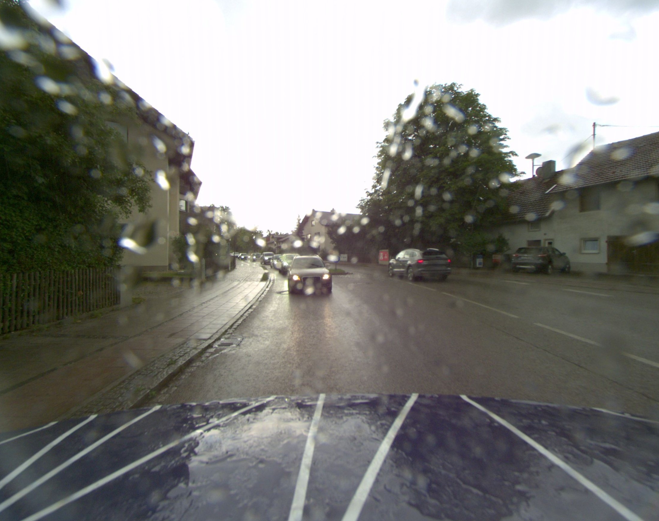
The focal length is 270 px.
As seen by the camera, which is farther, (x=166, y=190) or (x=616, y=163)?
(x=616, y=163)

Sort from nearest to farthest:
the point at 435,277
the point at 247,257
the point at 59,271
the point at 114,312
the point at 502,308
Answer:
the point at 59,271 < the point at 114,312 < the point at 502,308 < the point at 435,277 < the point at 247,257

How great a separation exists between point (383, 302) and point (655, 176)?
54.1ft

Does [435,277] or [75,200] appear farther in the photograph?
[435,277]

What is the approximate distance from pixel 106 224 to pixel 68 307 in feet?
7.47

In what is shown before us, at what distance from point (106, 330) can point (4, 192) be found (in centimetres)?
295

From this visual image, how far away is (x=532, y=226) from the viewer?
66.8ft

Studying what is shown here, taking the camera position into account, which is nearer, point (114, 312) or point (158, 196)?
point (114, 312)

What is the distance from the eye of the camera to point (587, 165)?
63.1 ft

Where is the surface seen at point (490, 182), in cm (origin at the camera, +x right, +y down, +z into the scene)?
(1054, -515, 1823)

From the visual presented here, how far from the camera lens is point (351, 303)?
889 cm

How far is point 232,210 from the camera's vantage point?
205ft

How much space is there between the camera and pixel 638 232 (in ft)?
50.6

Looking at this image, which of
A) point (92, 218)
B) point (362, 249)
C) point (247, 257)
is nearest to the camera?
point (92, 218)

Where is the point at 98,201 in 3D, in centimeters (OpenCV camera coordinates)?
(-502, -128, 581)

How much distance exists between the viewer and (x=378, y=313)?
745cm

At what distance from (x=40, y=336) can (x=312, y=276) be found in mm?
7148

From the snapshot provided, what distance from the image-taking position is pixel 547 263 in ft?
49.5

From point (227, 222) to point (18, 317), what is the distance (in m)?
64.5

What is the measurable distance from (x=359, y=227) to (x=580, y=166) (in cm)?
1913

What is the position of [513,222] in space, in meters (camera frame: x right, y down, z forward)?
(13.57, -2.84, 20.60)

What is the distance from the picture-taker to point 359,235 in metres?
34.0

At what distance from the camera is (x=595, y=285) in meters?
11.5
